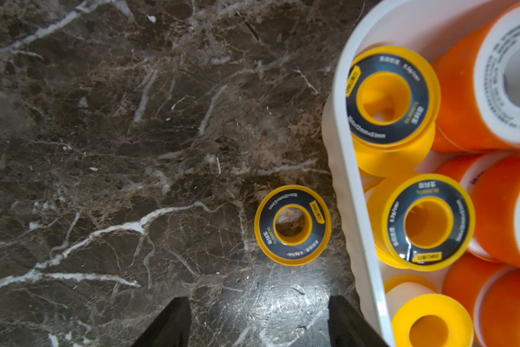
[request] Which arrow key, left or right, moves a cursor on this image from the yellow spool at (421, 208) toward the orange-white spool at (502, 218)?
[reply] right
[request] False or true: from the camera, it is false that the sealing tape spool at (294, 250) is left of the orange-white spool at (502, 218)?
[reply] false
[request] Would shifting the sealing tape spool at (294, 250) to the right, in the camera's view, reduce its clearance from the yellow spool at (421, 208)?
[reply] yes
